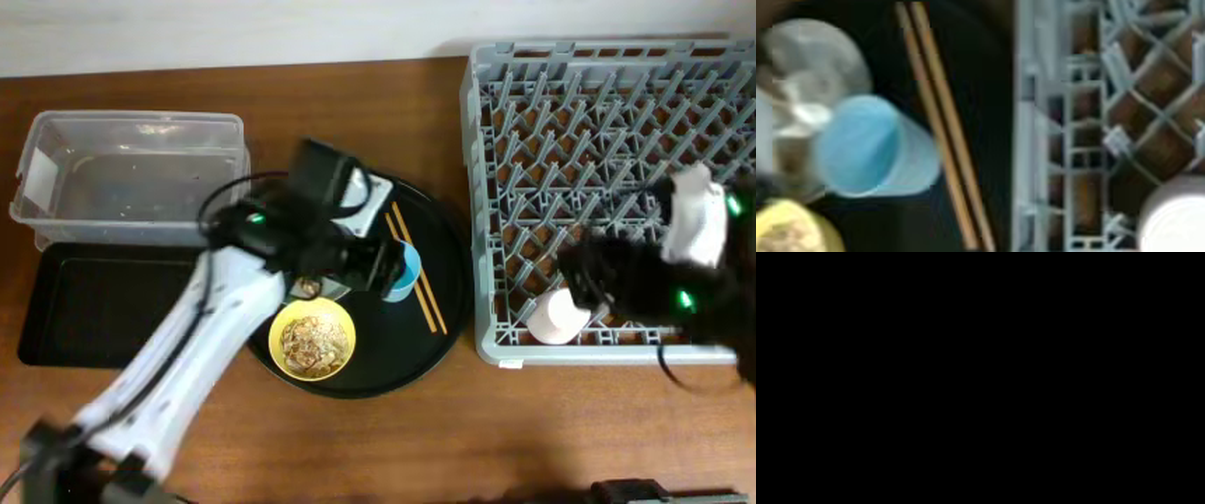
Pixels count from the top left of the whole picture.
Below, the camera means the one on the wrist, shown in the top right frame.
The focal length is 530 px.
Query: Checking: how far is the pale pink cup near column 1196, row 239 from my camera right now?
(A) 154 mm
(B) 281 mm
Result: (B) 281 mm
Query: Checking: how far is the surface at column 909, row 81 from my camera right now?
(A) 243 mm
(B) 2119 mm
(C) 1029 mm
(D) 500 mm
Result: (D) 500 mm
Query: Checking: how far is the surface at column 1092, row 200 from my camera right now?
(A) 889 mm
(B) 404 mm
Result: (B) 404 mm
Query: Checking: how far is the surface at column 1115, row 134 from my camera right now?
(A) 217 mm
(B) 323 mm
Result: (B) 323 mm
